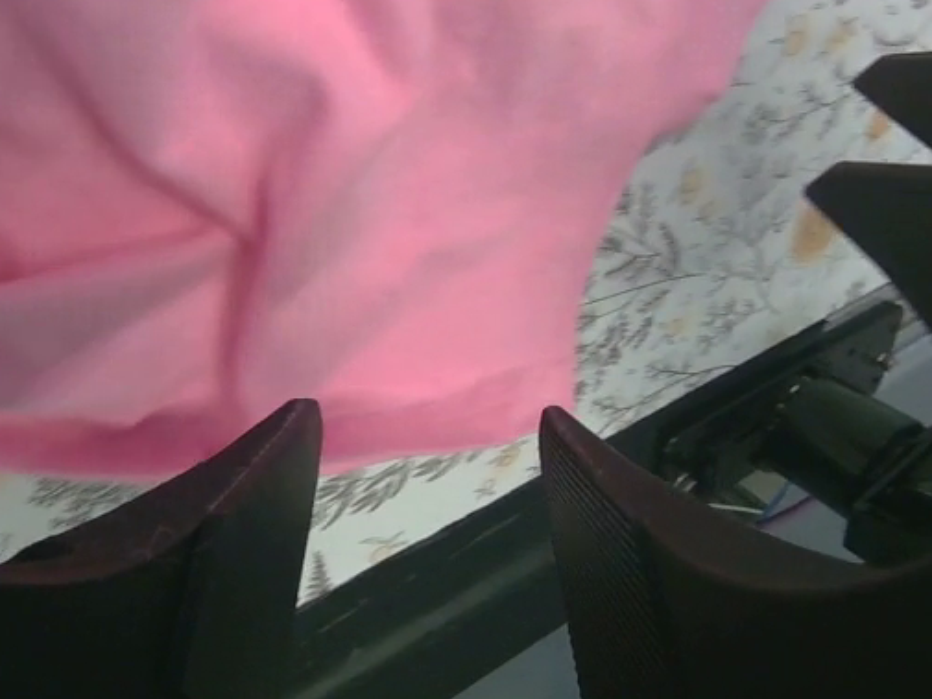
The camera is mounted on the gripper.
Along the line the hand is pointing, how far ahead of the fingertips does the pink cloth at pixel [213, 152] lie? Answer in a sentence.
For the fingertips to be even with the pink cloth at pixel [213, 152], the arm must advance 5.4 cm.
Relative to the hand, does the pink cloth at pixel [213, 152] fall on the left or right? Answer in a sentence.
Aligning the TCP with the pink cloth at pixel [213, 152] requires a shift to the left.
